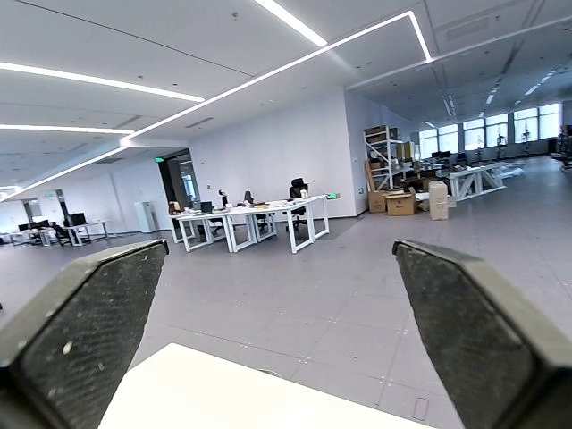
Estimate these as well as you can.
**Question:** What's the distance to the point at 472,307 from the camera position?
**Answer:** about 6.7 centimetres

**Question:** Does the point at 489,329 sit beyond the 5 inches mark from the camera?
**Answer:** no

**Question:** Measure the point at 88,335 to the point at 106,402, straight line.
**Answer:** about 2.4 centimetres

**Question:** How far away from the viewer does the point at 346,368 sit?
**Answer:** about 156.3 centimetres

